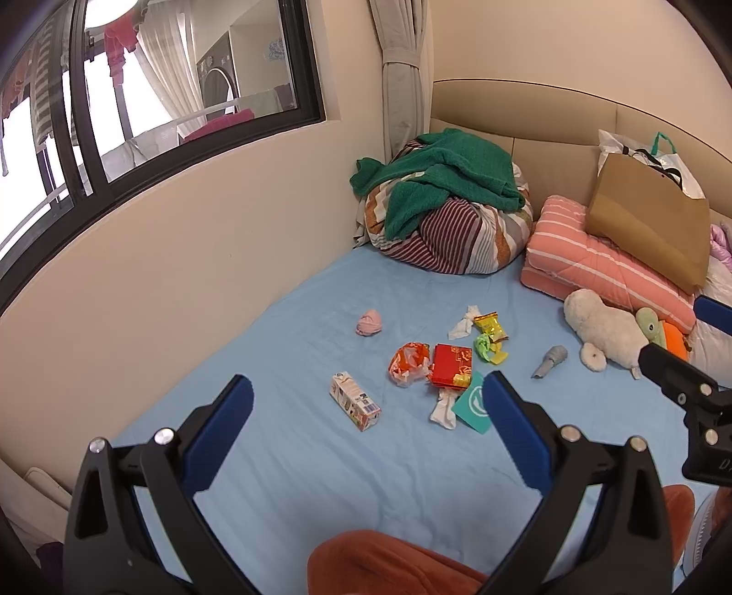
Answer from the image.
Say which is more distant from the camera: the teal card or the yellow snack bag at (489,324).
the yellow snack bag
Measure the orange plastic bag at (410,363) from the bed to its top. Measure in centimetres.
5.5 centimeters
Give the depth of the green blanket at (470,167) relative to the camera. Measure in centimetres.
76.7 centimeters
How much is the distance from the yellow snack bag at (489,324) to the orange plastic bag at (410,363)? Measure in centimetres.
23.1 centimeters
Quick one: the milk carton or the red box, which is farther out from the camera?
the red box
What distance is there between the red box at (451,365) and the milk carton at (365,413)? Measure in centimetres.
22.7 centimeters
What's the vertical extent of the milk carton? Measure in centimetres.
5.5 centimeters
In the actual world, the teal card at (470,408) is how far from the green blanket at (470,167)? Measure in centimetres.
68.9 centimeters
